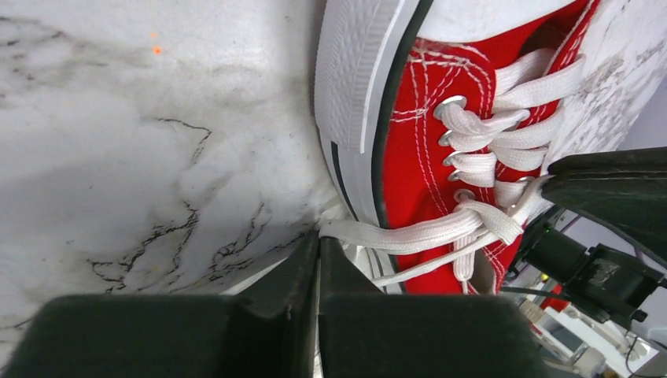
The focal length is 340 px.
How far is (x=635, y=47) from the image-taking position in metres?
0.327

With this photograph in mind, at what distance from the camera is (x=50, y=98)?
6.8cm

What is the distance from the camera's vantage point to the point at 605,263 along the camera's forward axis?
421 mm

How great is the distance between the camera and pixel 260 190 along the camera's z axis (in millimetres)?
118

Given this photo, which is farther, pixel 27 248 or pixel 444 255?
pixel 444 255

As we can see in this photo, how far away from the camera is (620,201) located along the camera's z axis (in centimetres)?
11.5

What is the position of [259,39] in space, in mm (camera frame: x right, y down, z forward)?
(-20, -40, 89)

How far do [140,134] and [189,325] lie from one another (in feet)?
0.219

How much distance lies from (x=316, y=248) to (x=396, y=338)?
0.089 m

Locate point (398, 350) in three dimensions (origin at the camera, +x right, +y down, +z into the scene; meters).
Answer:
(0.006, 0.014, 0.031)

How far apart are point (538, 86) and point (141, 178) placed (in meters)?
0.117

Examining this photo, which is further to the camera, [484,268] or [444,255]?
[484,268]

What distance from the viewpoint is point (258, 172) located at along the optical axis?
0.113 meters

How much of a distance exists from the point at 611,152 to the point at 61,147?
162 mm

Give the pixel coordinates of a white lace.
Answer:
(409,232)

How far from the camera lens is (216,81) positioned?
0.287ft

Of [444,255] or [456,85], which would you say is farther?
[444,255]

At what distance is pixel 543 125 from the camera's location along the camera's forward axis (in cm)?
11.3
